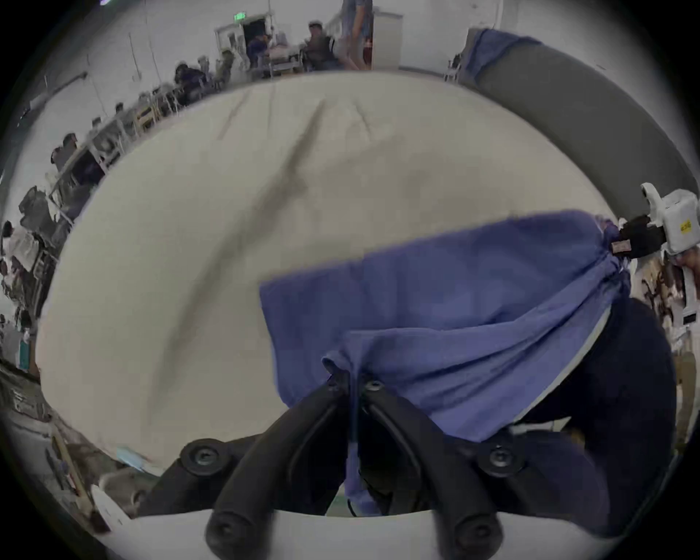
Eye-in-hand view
Operator: Is pixel (x=169, y=248) more remote from the camera than pixel (x=185, y=157)?
Robot: No
Operator: What's the depth to pixel (x=176, y=272)? Tell me briefly.
Robot: The camera is separated from pixel (x=176, y=272) by 171 mm.
Operator: Find the distance between pixel (x=229, y=117) and the camera. Tell me briefly.
Robot: Judging by eye, pixel (x=229, y=117) is 388 mm from the camera.
